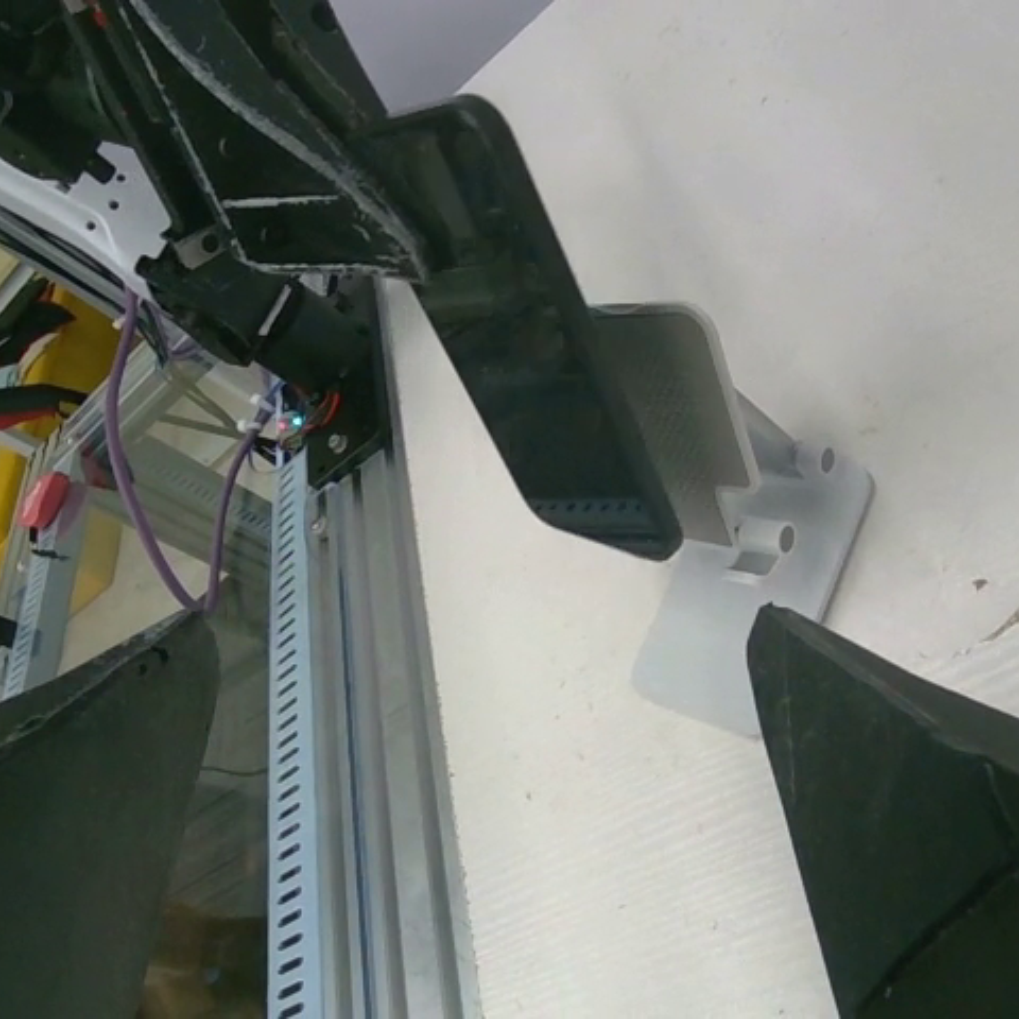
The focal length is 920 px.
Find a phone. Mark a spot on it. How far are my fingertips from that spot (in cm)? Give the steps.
Where the fingertips would meet: at (486, 627), depth: about 14.9 cm
Phone: at (502, 298), depth: about 24.8 cm
Ahead = object depth - fingertip depth = 24.8 - 14.9 = 9.9 cm
Right of the fingertips: about 0.3 cm
Down from the fingertips: about -7.7 cm
Distance = sqrt(ahead^2 + right^2 + down^2) = sqrt(9.9^2 + 0.3^2 + (-7.7)^2) = 12.5 cm
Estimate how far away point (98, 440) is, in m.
1.01
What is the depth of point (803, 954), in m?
0.29
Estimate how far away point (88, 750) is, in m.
0.10
